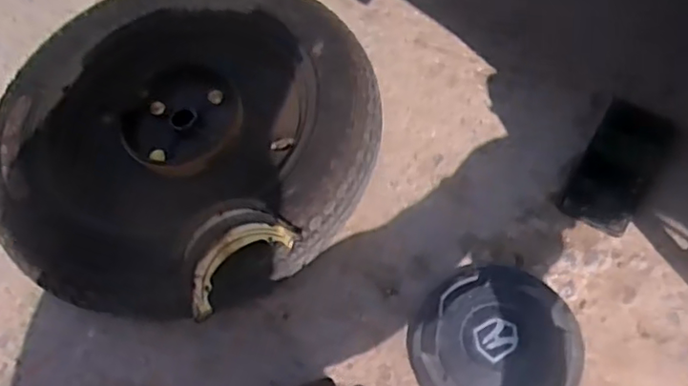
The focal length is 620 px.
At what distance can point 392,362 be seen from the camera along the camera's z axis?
642mm

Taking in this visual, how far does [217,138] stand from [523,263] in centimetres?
38.8

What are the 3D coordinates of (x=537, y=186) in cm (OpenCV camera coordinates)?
(22.1, -0.7, 69.5)

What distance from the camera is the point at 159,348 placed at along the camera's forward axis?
68.9cm

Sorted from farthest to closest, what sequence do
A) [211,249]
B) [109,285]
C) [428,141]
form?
[428,141] > [109,285] > [211,249]

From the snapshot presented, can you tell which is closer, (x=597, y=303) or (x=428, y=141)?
(x=597, y=303)

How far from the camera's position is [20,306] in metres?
0.735

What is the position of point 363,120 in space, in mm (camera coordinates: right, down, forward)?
(21, -79, 679)

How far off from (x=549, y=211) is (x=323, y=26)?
1.136 feet

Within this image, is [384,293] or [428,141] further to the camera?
[428,141]

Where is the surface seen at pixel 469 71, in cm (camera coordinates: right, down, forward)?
(16.2, -15.7, 78.8)

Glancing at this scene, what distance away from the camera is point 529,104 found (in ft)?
2.482

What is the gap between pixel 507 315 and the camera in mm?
600

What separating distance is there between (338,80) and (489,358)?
339 mm

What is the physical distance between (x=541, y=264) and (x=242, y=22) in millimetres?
467

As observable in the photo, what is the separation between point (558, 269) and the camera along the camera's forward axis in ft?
2.163

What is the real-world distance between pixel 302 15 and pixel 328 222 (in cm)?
27.8

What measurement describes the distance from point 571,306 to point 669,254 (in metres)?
0.124

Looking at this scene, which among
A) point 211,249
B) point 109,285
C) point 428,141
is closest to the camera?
point 211,249

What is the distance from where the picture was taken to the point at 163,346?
68.9 centimetres

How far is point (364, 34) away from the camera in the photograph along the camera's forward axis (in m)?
0.845

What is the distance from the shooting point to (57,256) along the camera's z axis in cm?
64.8
